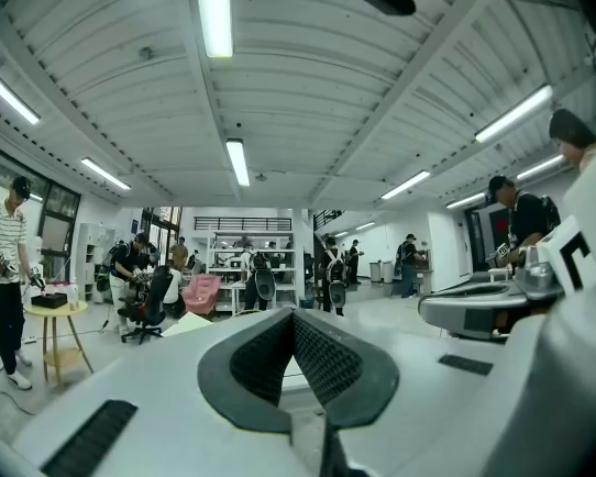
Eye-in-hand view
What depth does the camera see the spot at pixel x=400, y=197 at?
4.2 meters, roughly.
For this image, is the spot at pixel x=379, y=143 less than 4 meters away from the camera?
Yes.
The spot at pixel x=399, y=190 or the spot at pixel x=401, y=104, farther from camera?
Probably the spot at pixel x=399, y=190.
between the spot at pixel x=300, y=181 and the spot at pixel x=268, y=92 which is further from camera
My answer is the spot at pixel x=300, y=181.
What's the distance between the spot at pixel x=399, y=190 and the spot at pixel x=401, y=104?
Around 1.9 meters, point to point.
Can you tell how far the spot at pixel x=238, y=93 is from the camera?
I'd say 1.3 meters.
